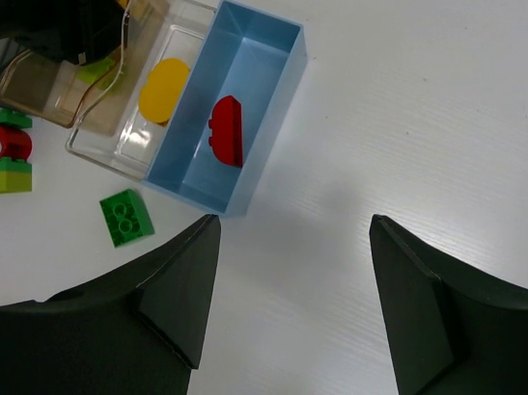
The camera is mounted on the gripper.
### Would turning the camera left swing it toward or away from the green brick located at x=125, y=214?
Toward.

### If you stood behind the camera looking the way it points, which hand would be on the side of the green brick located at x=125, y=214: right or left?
Left.

